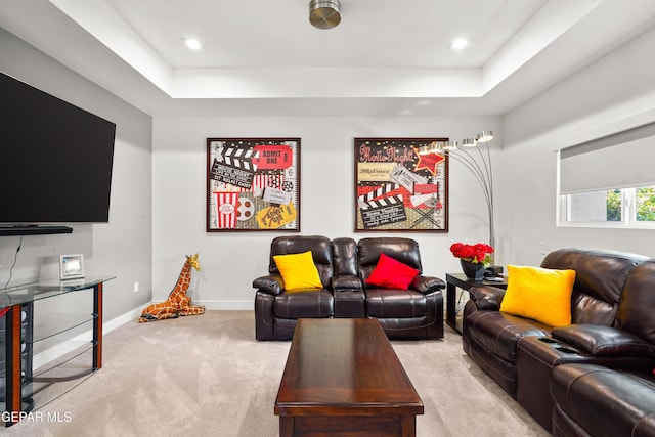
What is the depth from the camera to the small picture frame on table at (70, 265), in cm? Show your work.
Edge pixels: (72, 254), (72, 279)
True span across the line of sight ≈ 21.4 cm
Span in pixels = 279 − 254 = 25 px
Focal length ≈ 320 px
Depth = focal length × true span / span in pixels = 320 × 21.4 / 25 = 273.9 cm
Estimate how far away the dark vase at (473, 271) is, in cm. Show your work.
Edge pixels: (459, 262), (485, 268)
True span across the line of sight ≈ 26.5 cm
Span in pixels = √((485 − 459)² + (268 − 262)²) = 27 px
Depth = focal length × true span / span in pixels = 320 × 26.5 / 27 = 314.1 cm
